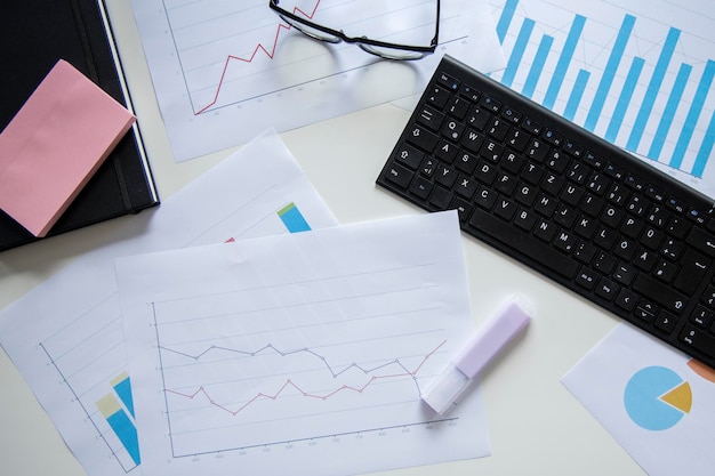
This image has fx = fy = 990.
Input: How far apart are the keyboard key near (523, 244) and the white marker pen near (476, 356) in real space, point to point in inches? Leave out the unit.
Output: 4.0
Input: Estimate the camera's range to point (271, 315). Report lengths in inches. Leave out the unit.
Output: 33.2
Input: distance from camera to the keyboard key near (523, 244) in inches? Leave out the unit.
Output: 32.8
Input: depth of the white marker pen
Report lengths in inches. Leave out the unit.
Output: 32.6
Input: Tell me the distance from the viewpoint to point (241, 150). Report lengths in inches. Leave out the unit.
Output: 33.5
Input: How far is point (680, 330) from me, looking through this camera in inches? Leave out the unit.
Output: 32.6
